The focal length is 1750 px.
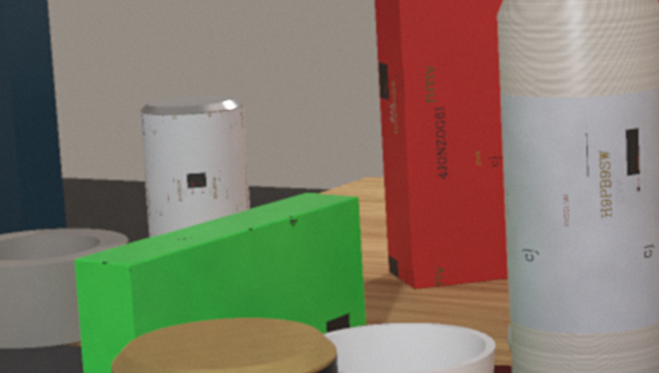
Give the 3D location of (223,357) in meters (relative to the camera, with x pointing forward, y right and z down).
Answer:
(0.496, -0.030, 0.048)

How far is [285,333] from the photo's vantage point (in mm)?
519

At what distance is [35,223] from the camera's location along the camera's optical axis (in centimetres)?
221.2

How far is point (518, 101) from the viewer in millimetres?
813

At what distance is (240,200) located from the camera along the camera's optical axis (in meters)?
1.12

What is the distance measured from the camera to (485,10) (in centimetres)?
108.5

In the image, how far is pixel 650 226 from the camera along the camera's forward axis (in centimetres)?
81.6

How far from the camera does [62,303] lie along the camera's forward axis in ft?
3.30

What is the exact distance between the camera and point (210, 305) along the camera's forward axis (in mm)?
839

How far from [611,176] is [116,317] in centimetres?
23.5

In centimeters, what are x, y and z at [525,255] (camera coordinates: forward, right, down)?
(82.5, 9.2, 3.2)

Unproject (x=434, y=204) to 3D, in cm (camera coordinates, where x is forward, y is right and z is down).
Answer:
(109.5, 6.5, 1.1)

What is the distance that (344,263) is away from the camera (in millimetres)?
925
